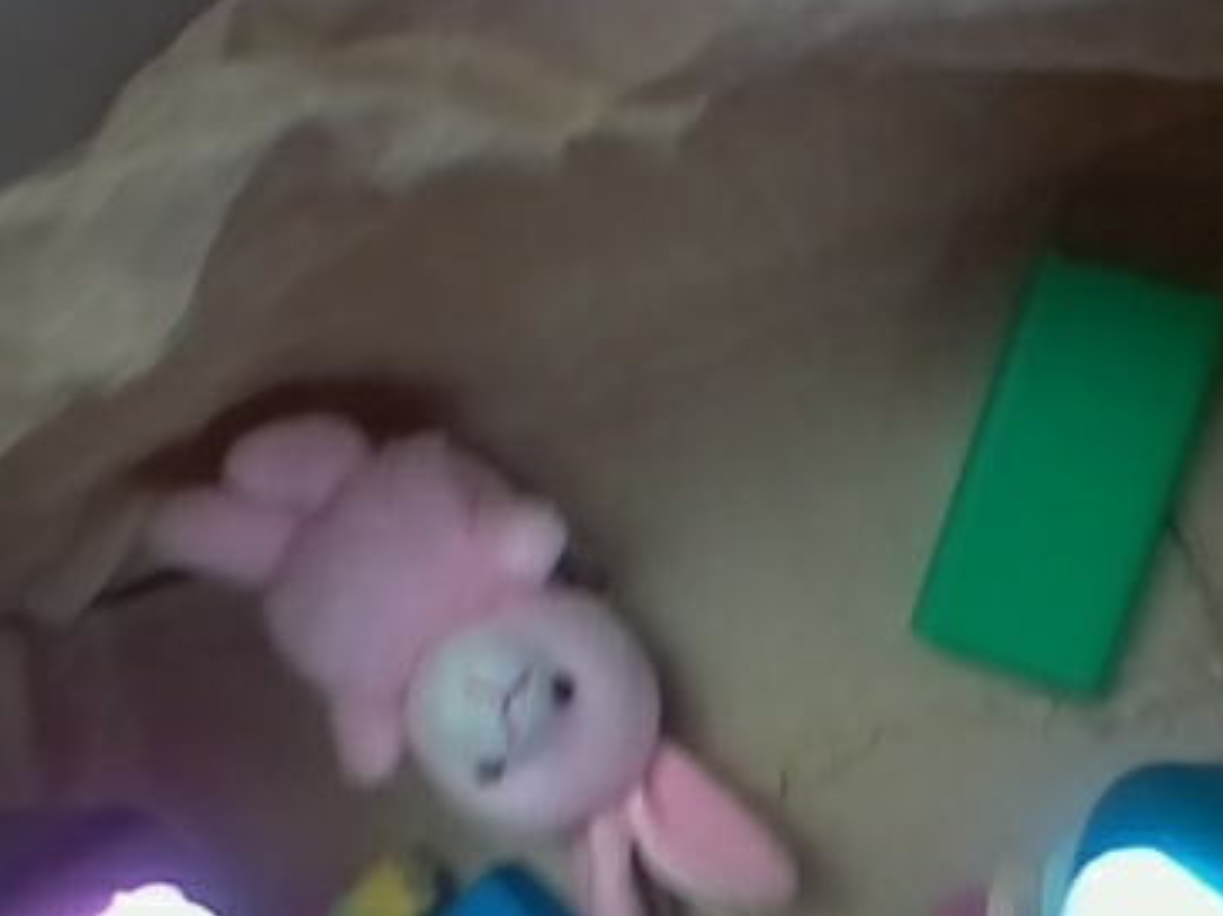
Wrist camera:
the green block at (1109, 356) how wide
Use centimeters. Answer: 2.8 cm.
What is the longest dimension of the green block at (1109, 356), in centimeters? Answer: 5.9 cm.
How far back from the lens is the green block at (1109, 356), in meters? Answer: 0.154 m.
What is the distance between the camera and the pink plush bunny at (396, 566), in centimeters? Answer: 15.7 cm.
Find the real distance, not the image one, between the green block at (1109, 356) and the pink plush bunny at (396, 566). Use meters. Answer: 0.104 m.
